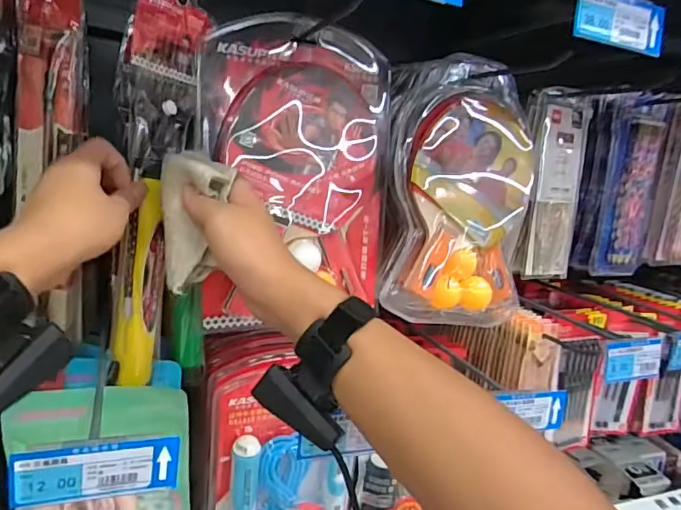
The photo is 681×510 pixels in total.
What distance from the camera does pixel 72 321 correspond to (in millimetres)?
527

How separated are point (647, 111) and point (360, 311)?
1.826 feet

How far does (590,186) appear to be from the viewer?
2.242 ft

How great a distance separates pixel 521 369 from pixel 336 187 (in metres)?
0.342

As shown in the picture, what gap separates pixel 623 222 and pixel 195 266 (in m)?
0.562

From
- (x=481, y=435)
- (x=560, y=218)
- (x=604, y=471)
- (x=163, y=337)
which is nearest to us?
(x=481, y=435)

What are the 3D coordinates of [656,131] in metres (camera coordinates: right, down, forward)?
(0.411, -0.160, 0.658)

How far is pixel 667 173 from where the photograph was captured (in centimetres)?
70.6

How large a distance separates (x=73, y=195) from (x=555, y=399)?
45.3 centimetres

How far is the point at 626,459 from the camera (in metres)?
1.029

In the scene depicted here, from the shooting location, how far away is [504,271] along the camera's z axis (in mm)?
587

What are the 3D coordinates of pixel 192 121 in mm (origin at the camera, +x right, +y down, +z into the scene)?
(-139, -125, 475)

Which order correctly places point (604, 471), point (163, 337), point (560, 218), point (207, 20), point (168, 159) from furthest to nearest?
point (604, 471)
point (560, 218)
point (163, 337)
point (207, 20)
point (168, 159)

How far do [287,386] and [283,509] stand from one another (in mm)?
276

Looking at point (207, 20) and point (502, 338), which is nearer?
point (207, 20)

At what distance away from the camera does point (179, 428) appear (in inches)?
19.07

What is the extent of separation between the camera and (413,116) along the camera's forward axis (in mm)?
552

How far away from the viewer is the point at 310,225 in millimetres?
504

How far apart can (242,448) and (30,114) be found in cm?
37.7

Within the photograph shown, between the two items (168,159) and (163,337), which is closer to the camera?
(168,159)

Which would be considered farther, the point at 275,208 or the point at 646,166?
the point at 646,166

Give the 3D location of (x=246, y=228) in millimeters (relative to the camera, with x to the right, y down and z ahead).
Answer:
(-67, -19, 362)

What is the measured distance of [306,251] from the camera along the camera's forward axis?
509mm
